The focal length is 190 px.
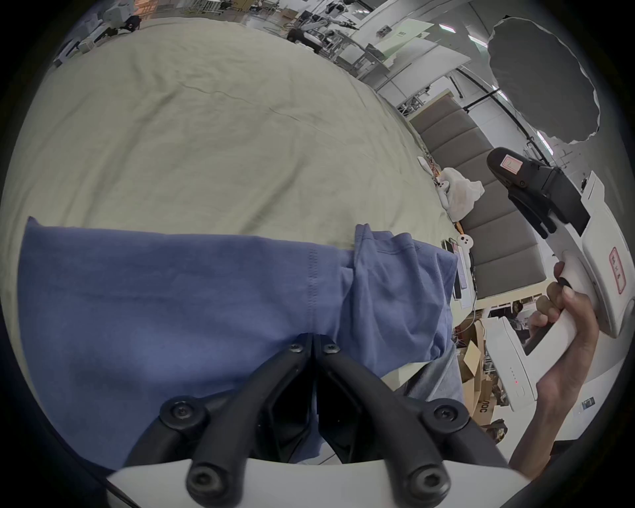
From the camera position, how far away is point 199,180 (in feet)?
0.391

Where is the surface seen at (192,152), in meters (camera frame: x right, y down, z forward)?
(-0.105, -0.085, 0.119)

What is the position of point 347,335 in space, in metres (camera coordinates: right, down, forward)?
(0.021, 0.060, 0.129)

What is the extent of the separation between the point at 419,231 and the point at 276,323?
0.335 m

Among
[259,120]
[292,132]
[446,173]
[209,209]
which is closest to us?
[209,209]

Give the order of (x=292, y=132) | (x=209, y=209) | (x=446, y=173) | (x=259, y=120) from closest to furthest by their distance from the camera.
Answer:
(x=209, y=209) < (x=259, y=120) < (x=292, y=132) < (x=446, y=173)

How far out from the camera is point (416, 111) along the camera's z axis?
84.5 centimetres

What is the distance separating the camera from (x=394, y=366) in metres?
0.141

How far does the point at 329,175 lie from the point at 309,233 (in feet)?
0.302

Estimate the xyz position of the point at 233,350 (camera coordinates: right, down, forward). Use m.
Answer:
(-0.047, 0.054, 0.090)

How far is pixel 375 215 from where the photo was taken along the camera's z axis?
247 millimetres

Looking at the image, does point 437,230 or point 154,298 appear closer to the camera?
point 154,298

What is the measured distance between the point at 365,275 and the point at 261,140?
0.168 metres

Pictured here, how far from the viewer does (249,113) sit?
0.169 m

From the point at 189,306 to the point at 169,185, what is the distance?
9.0 centimetres

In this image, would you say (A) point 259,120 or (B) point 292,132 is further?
(B) point 292,132

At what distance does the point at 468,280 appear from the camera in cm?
53.4

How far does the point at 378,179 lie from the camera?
291mm

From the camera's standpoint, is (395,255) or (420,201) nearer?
(395,255)

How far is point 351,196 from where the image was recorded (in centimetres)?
22.6

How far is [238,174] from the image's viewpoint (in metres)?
0.141

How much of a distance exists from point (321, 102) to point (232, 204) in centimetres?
30.8

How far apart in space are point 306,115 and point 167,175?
222 millimetres
